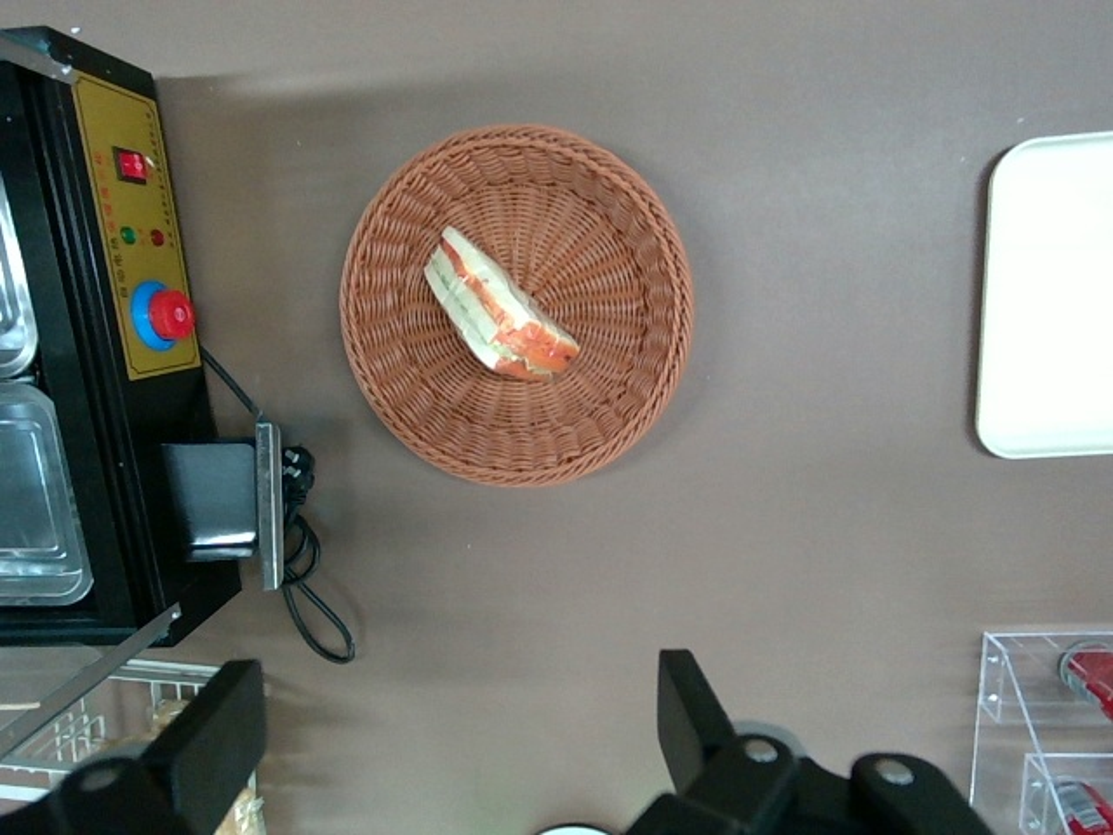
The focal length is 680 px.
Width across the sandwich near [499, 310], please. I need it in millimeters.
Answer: About 56 mm
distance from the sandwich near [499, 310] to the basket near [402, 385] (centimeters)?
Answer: About 14.5 cm
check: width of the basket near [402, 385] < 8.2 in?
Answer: No
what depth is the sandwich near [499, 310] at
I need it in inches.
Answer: About 20.0 in
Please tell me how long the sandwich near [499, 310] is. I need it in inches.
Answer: About 5.8 in
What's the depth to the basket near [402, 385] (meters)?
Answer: About 0.604 m
